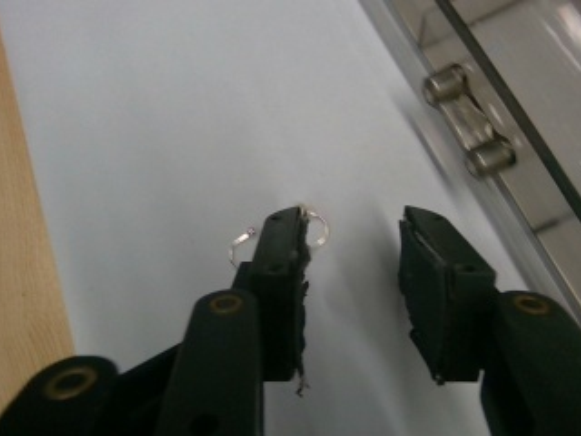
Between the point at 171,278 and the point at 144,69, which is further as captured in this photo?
the point at 144,69

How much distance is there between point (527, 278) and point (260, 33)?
123mm

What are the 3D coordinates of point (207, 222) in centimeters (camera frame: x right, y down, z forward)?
(-2.7, 0.2, 13.3)

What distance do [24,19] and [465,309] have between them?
0.196 meters

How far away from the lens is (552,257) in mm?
109

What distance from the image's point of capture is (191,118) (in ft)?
0.470

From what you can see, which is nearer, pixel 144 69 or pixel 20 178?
pixel 144 69

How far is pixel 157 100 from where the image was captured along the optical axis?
0.147 metres

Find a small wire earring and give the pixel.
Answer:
(313, 227)

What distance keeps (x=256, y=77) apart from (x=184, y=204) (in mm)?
52

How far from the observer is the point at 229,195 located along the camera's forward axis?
0.438 feet

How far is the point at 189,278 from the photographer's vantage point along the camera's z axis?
5.10 inches

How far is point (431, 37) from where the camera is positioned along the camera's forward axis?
13.3 cm

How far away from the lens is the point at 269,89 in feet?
0.461

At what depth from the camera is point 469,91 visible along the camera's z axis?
10.9cm

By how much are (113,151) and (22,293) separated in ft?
0.228

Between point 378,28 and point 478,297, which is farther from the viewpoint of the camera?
point 378,28

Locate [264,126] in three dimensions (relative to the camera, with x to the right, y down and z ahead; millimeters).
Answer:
(-9, -32, 137)
